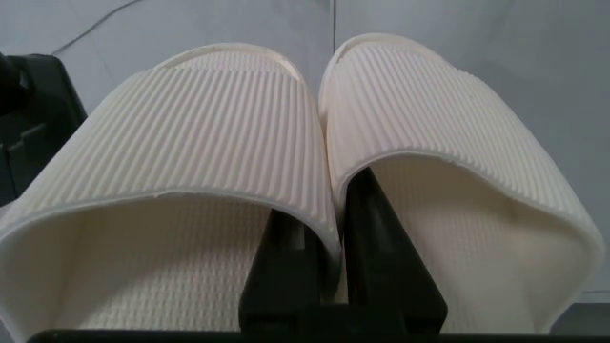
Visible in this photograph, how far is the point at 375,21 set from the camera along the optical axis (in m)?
0.477

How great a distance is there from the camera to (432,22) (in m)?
0.386

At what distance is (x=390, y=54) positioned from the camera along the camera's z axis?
0.140 metres

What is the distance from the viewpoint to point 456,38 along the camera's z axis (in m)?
0.370

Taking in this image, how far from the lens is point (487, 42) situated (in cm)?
33.7

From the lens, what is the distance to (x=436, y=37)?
15.48 inches

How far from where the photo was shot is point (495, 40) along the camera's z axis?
32.8cm

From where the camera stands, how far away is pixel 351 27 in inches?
21.09

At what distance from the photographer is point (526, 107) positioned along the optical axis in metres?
0.339
